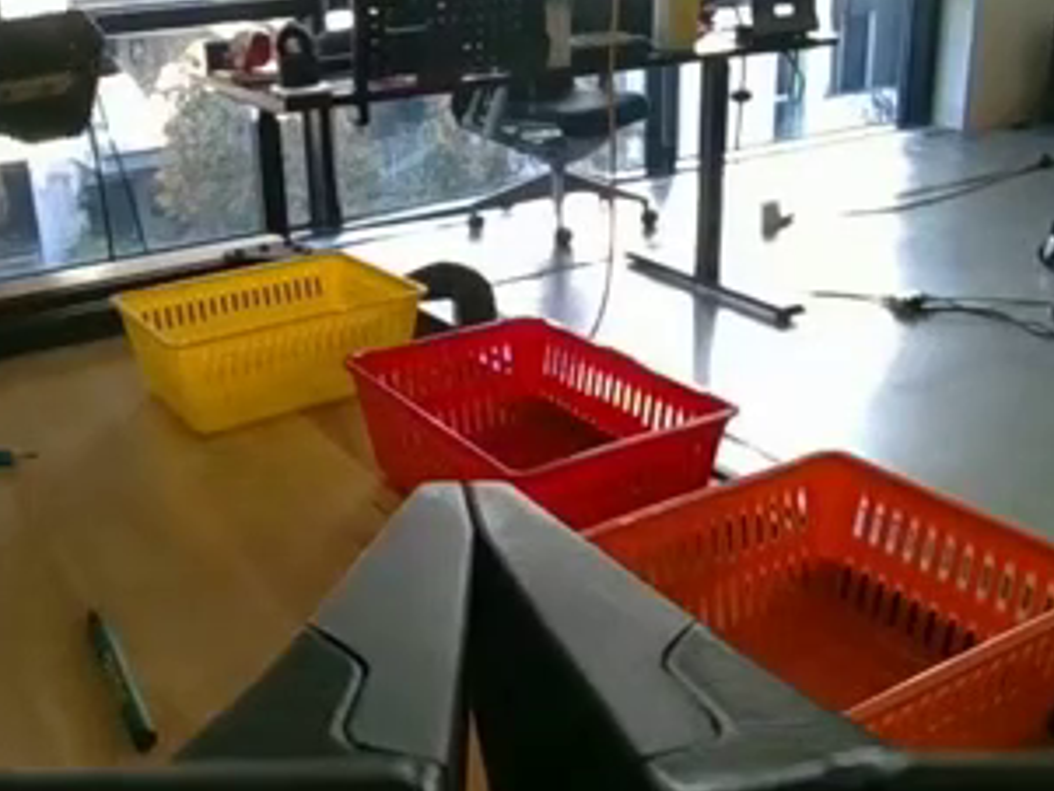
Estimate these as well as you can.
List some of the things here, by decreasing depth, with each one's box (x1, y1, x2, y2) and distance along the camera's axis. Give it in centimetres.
- yellow plastic basket: [116, 256, 424, 434]; 58.7 cm
- red plastic basket: [350, 318, 735, 528]; 55.5 cm

